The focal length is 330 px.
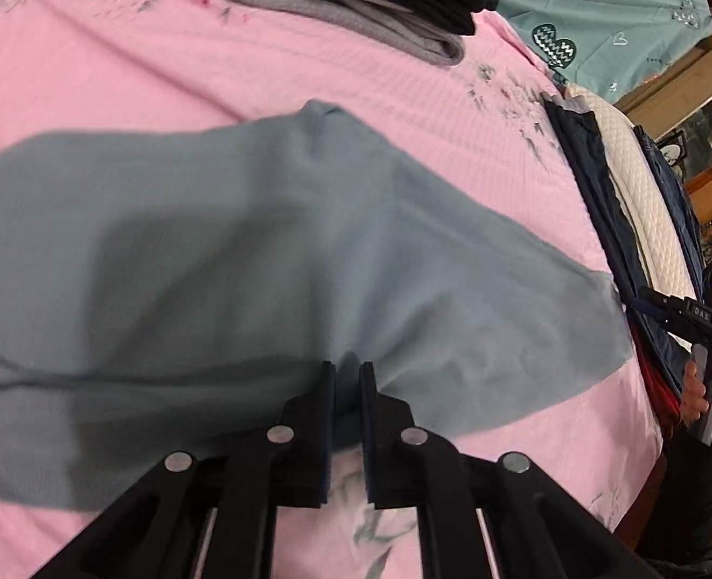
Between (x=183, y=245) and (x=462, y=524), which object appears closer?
(x=462, y=524)

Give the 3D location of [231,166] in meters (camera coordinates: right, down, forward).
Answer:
(-0.056, -0.055, 0.135)

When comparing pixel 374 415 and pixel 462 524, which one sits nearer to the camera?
pixel 462 524

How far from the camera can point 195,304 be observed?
11.0 cm

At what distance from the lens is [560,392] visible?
204 millimetres

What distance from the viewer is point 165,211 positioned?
11.5 cm

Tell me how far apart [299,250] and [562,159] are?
475 millimetres

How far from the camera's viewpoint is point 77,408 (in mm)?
76

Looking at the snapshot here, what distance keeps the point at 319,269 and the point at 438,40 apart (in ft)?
0.98

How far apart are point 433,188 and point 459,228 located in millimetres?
30

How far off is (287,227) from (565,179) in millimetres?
435

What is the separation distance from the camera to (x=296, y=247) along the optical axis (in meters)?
0.14

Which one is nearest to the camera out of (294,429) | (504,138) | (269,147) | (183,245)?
(294,429)

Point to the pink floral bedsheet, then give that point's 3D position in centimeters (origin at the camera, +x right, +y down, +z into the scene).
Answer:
(129,69), at (-13.2, -13.0, 12.8)

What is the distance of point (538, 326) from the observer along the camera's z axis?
0.21 metres

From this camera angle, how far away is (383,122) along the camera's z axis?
0.21m

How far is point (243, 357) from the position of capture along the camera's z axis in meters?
0.11

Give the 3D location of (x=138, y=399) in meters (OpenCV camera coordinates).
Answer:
(-0.072, 0.037, 0.089)
